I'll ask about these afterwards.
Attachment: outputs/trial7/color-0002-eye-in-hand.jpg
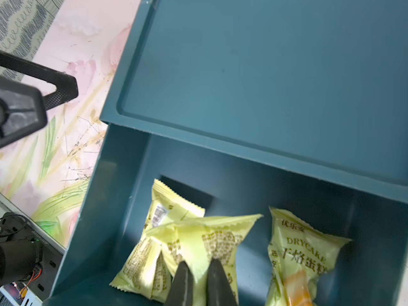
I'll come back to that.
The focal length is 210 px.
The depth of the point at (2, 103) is 7.7 cm.
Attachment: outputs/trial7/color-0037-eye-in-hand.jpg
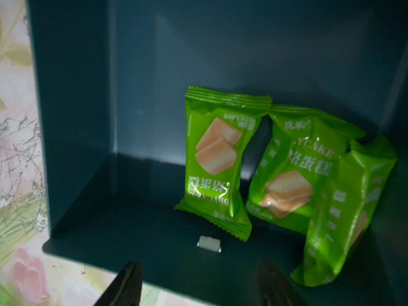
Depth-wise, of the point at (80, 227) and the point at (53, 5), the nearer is the point at (53, 5).
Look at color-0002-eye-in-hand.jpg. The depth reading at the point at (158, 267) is 16.4 cm.
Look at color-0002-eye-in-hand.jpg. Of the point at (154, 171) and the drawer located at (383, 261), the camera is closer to the drawer located at (383, 261).
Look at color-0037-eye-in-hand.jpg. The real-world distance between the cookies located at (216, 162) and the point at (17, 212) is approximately 22.0 cm.
